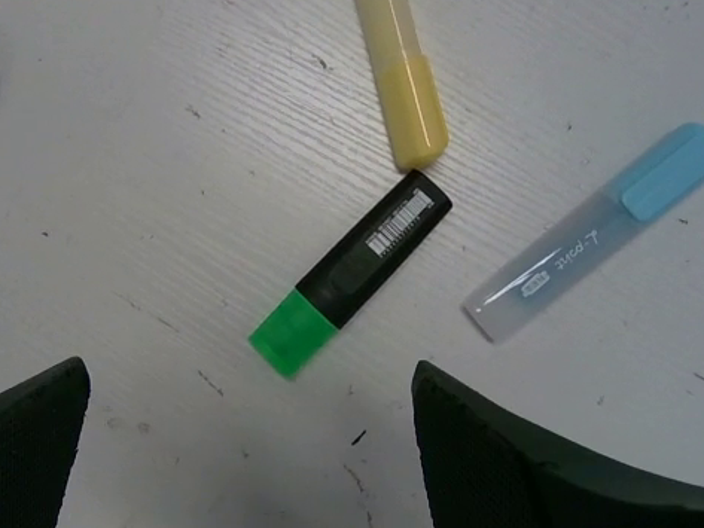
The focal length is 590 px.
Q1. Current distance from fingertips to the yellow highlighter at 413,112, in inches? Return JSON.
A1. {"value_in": 5.7}

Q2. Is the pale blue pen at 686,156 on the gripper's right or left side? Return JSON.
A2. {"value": "right"}

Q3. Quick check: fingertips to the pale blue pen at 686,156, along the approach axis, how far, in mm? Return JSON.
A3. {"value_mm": 111}

